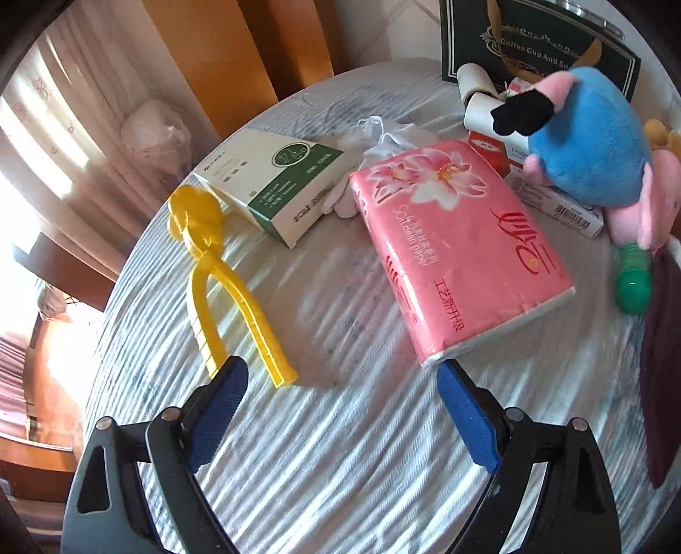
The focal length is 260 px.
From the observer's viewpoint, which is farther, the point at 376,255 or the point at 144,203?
the point at 144,203

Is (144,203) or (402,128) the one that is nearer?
(402,128)

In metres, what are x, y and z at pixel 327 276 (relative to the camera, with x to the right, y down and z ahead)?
(-0.008, -0.008, 0.172)

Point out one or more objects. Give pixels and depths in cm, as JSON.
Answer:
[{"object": "pink tissue pack", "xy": [459, 251], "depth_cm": 12.0}]

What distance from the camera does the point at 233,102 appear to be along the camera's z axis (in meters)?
0.44

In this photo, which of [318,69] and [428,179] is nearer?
[428,179]

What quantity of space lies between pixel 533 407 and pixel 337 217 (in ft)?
0.60

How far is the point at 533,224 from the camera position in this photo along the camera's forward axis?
114mm

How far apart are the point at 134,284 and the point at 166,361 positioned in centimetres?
10.9

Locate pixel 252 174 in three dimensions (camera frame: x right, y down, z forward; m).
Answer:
(-0.066, -0.088, 0.180)

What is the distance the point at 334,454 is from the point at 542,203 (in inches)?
8.82

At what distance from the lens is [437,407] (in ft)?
0.41

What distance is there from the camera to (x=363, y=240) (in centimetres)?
17.6

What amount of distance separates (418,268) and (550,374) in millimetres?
109

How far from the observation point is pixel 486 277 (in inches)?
4.37

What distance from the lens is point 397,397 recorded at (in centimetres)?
13.3

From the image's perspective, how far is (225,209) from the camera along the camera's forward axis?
217 millimetres

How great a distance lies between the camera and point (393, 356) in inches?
5.63
